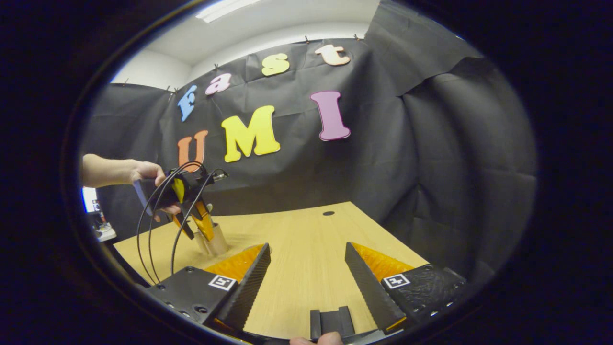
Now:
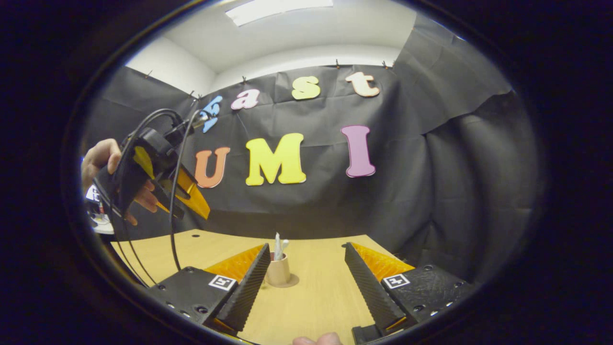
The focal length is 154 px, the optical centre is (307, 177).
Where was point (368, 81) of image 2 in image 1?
[338, 52]
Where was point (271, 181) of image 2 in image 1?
[247, 154]
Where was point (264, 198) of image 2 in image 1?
[243, 172]
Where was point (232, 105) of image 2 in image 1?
[206, 91]
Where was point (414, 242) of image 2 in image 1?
[402, 208]
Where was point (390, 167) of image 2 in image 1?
[366, 130]
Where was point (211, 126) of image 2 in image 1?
[189, 114]
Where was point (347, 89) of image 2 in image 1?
[317, 60]
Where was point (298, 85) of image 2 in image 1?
[267, 62]
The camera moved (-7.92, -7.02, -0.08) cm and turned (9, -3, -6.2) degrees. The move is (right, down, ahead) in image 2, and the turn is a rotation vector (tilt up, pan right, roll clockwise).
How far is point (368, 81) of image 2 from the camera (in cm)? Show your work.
Match in image 1: (338, 52)
Lens distortion: too large to triangulate
Depth by eye: about 86.8 cm
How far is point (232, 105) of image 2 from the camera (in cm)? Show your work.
Match in image 1: (206, 91)
Lens distortion: too large to triangulate
Depth by eye: about 103.5 cm
